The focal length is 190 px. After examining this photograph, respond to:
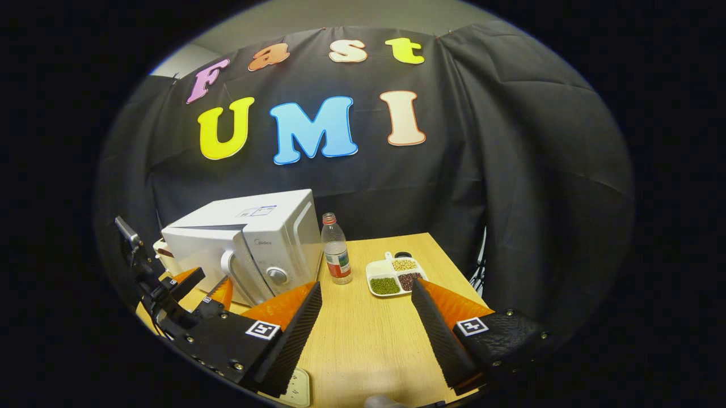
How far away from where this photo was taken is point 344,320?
0.382 metres

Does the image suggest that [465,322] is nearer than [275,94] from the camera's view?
Yes

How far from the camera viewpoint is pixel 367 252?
71.7 centimetres

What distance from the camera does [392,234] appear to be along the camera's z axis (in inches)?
34.87

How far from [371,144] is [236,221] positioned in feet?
2.161

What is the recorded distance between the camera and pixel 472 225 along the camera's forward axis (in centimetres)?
86.6

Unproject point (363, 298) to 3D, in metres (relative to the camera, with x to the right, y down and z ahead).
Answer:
(-0.003, 0.289, 0.464)

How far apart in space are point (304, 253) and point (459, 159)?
2.768 feet

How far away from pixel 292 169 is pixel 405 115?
604 mm

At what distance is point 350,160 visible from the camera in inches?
31.46

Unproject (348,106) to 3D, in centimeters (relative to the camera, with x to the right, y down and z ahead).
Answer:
(-7.4, -54.3, 73.7)

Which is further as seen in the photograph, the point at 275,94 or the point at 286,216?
the point at 275,94

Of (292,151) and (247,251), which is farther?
(292,151)

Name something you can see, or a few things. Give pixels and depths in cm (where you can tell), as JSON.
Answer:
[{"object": "clear bottle", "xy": [337, 249]}, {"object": "wooden worktop", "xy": [368, 334], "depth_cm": 33.3}, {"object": "microwave oven", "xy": [249, 243], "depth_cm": 31.3}]

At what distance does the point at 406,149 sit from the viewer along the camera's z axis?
79.7 centimetres

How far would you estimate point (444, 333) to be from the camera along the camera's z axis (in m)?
0.061

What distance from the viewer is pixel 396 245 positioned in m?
0.752

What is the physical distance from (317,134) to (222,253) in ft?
2.223
